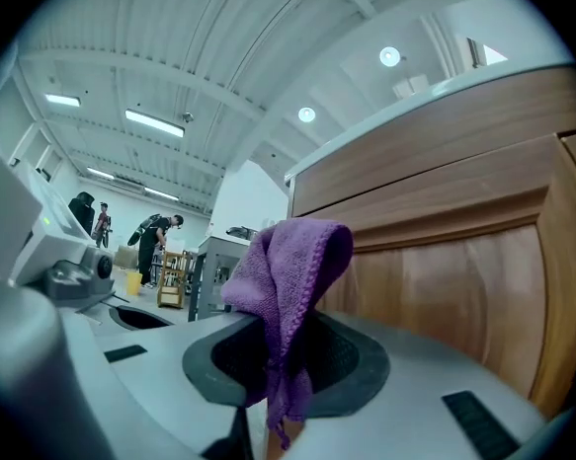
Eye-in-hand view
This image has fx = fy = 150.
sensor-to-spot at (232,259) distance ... 87.7 cm.
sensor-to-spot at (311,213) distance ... 17.5 cm.
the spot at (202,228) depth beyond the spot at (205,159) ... 183.4 cm.
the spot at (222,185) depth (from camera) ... 299.4 cm.
